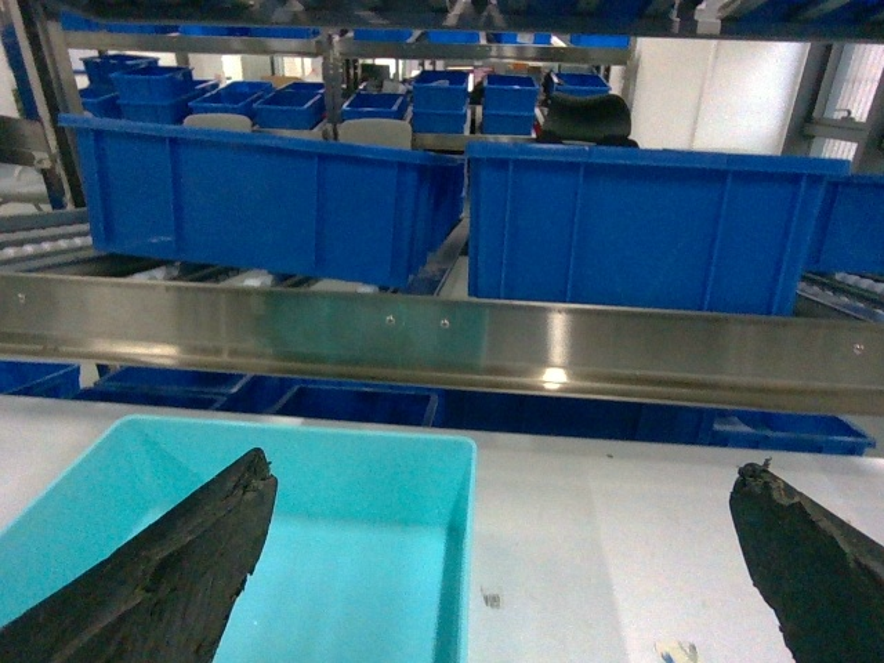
how far forward along the gripper's axis is the bin at pixel <373, 525> relative to the finger tips
(in centimeters)

about 27.4cm

Relative to the TCP, is the bin at pixel <373, 525> off to the right?

no

Up or down relative to the camera picture to get the arm pointing at the bin at pixel <373, 525>?

down

